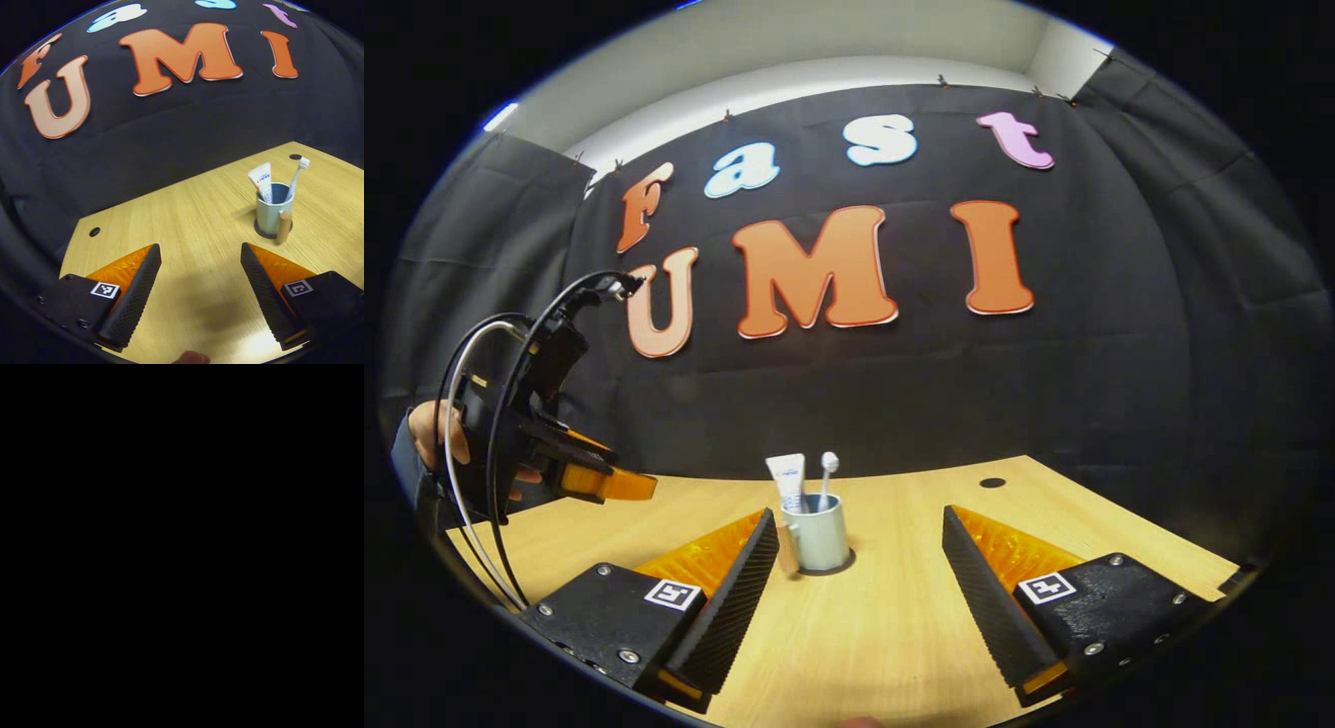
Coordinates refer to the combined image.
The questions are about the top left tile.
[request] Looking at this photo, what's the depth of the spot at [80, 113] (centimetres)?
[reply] 39.5 centimetres
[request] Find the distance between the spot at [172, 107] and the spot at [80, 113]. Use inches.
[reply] 12.1 inches
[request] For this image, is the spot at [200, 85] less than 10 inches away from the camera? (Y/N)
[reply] N
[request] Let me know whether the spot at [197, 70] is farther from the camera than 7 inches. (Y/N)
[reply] Y
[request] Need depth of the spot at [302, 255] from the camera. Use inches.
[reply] 9.2 inches
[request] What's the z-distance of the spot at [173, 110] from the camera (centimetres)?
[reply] 47.0 centimetres
